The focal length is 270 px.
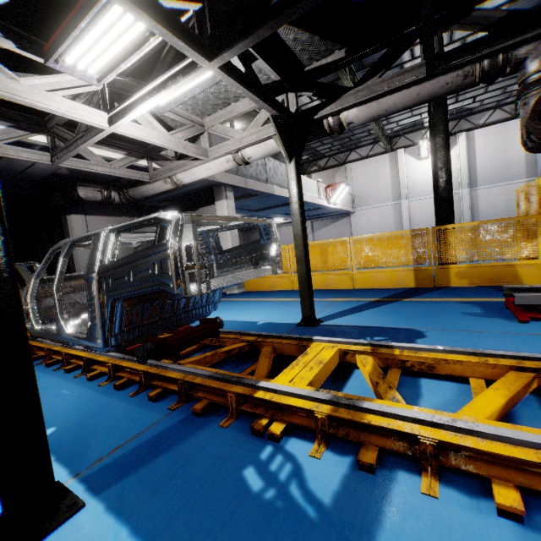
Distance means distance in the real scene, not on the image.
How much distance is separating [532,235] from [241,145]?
21.0 ft

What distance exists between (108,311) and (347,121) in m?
4.32

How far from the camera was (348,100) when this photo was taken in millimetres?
4078

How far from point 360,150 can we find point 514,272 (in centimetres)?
1957

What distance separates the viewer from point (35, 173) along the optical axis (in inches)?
252

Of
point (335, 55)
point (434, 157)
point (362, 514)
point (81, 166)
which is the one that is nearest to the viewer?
point (362, 514)

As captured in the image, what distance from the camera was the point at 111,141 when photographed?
5.94 m

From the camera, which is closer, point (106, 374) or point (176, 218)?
point (176, 218)

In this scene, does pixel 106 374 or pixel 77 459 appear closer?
pixel 77 459

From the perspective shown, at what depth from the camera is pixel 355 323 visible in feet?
14.9

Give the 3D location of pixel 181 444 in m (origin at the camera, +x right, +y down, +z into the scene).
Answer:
(-0.67, 1.31, 2.04)

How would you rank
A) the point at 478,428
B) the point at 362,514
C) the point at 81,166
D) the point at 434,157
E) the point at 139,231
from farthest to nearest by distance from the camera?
the point at 434,157 → the point at 81,166 → the point at 139,231 → the point at 478,428 → the point at 362,514

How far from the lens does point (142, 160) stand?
6570 mm

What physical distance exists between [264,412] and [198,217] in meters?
1.79

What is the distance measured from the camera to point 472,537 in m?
1.21

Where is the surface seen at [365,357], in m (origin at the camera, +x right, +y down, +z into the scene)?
(0.98, 0.90, 2.78)

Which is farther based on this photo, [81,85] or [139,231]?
[81,85]

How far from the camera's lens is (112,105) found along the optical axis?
3.90 m

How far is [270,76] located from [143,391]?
4.94m

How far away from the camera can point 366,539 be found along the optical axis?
1.25m

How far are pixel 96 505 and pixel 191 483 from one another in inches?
21.4

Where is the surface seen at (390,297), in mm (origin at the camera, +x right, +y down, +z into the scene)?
(2773, 613, 6227)

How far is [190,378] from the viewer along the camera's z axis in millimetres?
2654
